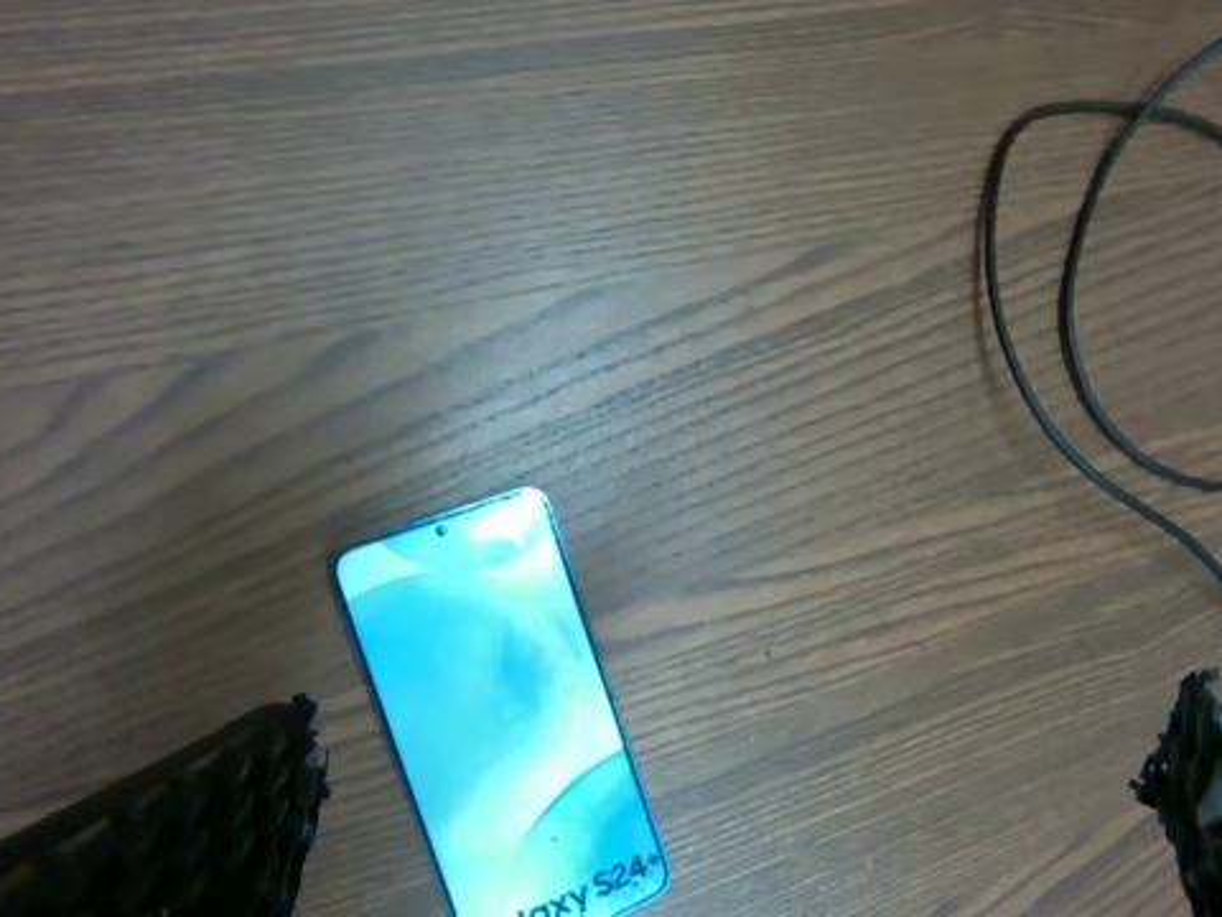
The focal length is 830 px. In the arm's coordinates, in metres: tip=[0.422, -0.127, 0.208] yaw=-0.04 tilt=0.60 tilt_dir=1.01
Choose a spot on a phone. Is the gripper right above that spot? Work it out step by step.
Phone: pixel (472, 635)
Spot straight below the gripper: (518, 586)
Offset right in the image ~ -0.015 m
Offset up in the image ~ -0.017 m
Image right, in the arm's axes = (cos(yaw), sin(yaw)) = (cos(-0.04), sin(-0.04)) = (0.999, -0.040)
Image up, in the arm's axes = (-sin(yaw), cos(yaw)) = (0.040, 0.999)
Move = offset right * image right + offset up * image up = -0.015 * (0.999, -0.040) + (-0.017) * (0.040, 0.999) = (-0.016, -0.016) m
Target = tip + move = (0.422, -0.127) + (-0.016, -0.016) = (0.406, -0.143) m
Distance to move = sqrt((-0.016)**2 + (-0.016)**2) = 0.023 m
Lined up (within 0.02 m)? 0.023 >= 0.02, so no
